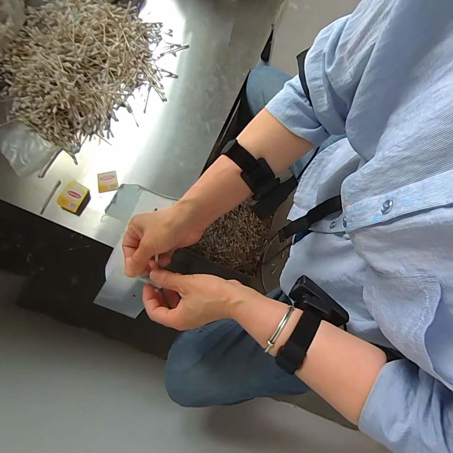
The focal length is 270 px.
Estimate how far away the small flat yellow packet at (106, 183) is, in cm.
54.5
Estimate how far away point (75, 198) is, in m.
0.519
